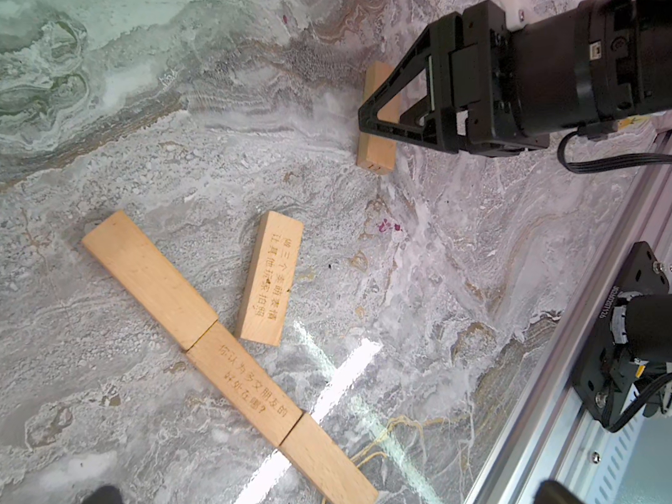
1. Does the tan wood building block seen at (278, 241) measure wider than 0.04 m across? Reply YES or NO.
NO.
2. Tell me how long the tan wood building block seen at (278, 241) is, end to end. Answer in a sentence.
From one end to the other, the tan wood building block seen at (278, 241) is roughly 0.07 m.
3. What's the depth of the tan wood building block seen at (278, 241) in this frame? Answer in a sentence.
The estimated depth of the tan wood building block seen at (278, 241) from the camera is 0.26 m.
